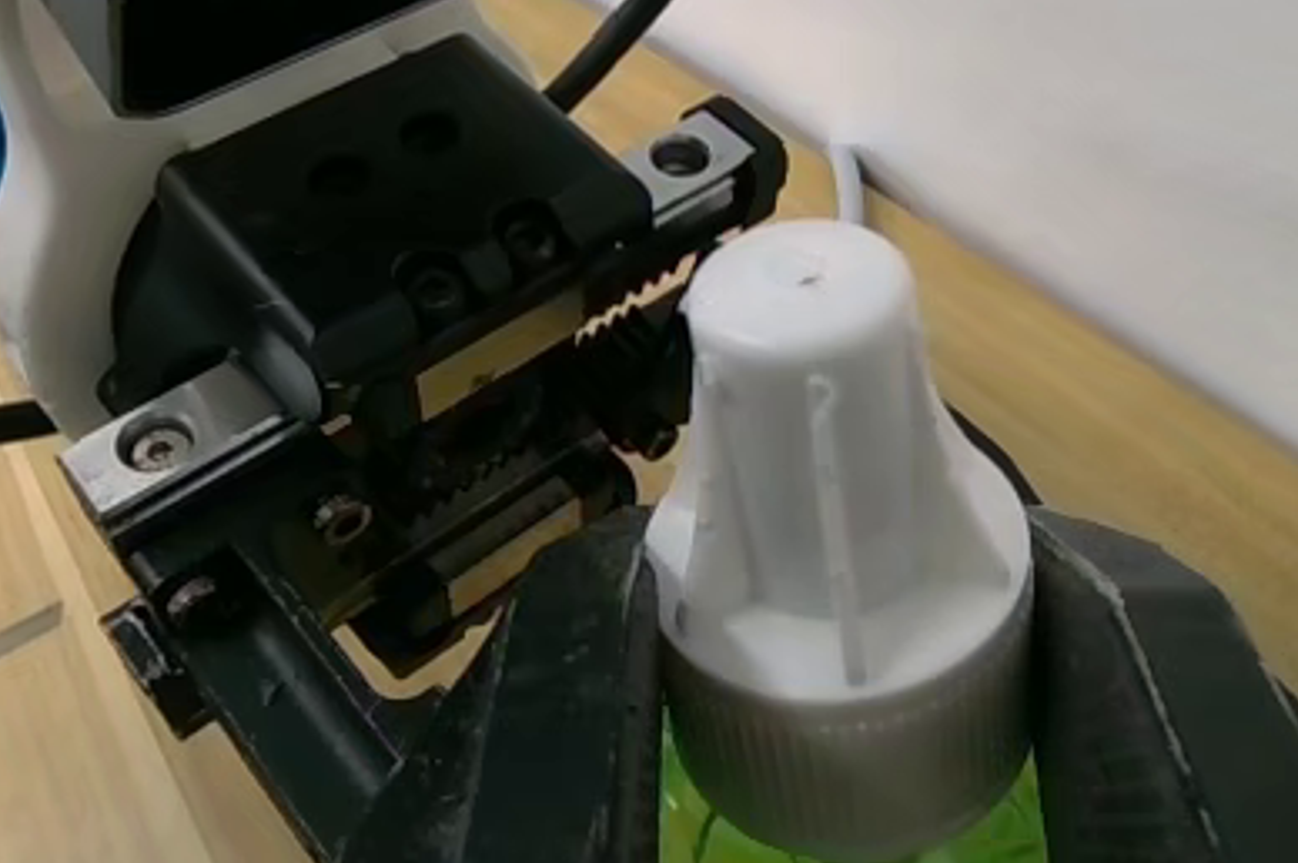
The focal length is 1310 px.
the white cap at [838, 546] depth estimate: 80 millimeters
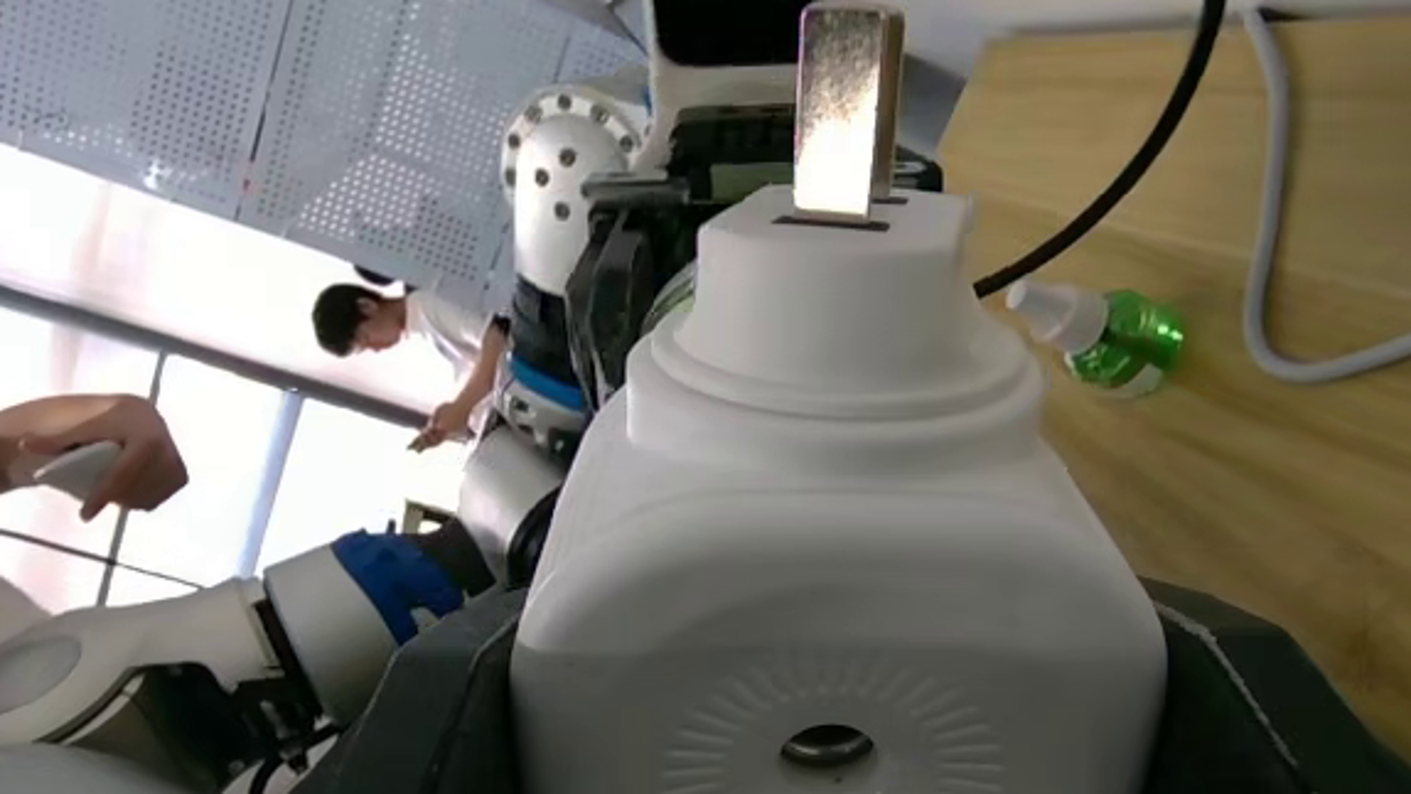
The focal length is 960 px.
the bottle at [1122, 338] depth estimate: 414 millimeters
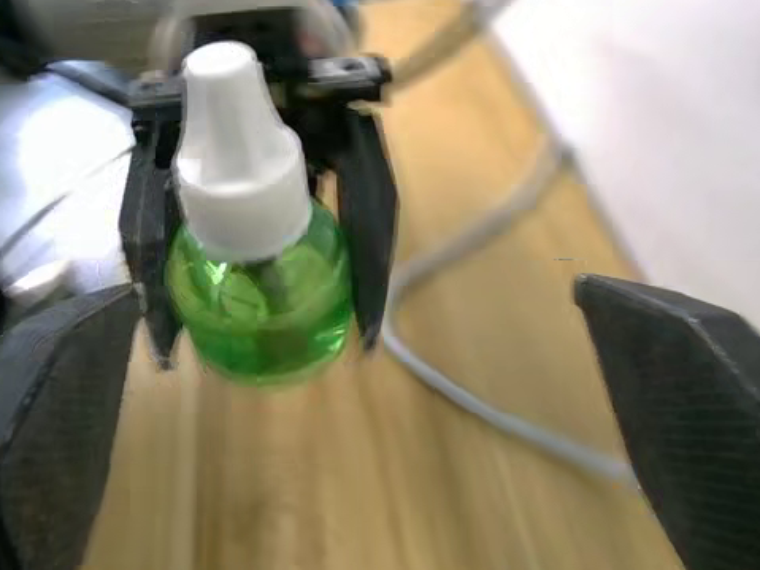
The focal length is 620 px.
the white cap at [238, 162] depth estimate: 111 millimeters
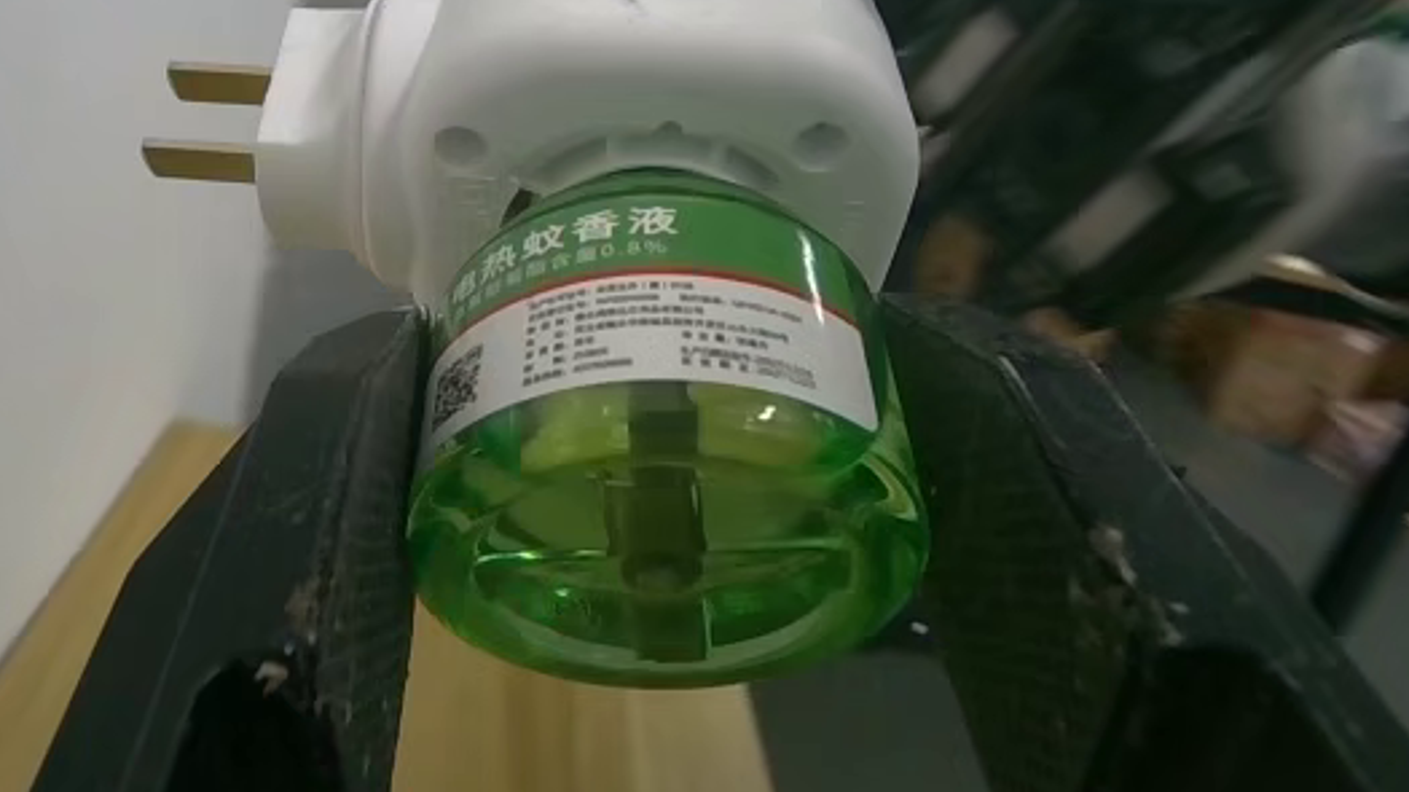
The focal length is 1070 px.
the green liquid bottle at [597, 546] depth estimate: 77 millimeters
